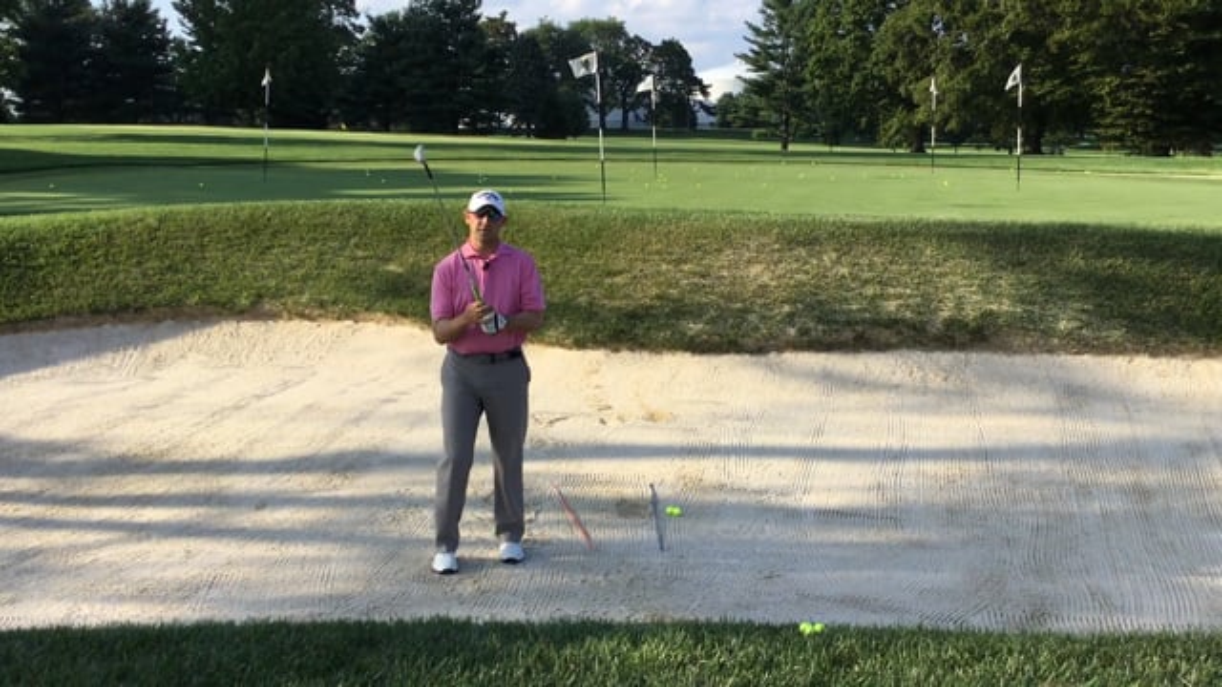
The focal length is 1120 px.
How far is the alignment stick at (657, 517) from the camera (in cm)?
562.3
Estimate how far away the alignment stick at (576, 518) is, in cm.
573.0
